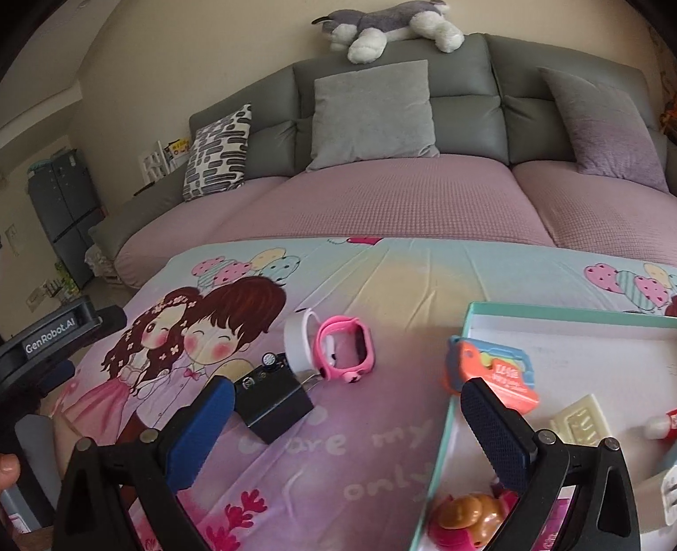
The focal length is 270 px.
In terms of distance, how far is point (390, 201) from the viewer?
48.1 centimetres

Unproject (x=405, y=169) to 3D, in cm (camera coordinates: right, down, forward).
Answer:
(15.8, -25.7, 61.0)

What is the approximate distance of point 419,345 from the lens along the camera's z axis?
21.8 centimetres

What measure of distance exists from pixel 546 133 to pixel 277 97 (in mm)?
1033

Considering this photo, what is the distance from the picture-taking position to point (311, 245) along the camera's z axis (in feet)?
1.345

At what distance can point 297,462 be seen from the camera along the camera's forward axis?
161 millimetres

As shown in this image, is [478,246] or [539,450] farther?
[478,246]

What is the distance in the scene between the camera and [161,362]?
10.89 inches

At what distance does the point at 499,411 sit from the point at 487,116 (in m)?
0.927

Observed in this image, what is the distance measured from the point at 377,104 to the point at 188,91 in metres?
1.367

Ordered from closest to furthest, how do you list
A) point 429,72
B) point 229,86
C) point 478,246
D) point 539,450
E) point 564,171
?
point 539,450 < point 478,246 < point 564,171 < point 429,72 < point 229,86

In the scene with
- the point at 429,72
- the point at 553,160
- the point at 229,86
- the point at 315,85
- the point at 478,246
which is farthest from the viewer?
the point at 229,86

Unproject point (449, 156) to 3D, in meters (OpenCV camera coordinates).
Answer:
(0.316, -0.348, 0.689)

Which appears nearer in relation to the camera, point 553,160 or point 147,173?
point 553,160

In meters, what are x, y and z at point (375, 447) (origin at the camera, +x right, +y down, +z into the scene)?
(0.025, 0.118, 0.160)

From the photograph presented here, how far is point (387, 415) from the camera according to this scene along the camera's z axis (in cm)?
17.8

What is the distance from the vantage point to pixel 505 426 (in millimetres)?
65

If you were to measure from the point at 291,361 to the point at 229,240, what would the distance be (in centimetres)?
43.4

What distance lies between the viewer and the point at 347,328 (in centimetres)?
24.0

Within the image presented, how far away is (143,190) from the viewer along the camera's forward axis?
1.176 m

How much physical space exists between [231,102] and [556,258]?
4.601 ft

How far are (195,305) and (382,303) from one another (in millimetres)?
258

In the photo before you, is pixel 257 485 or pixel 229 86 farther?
pixel 229 86
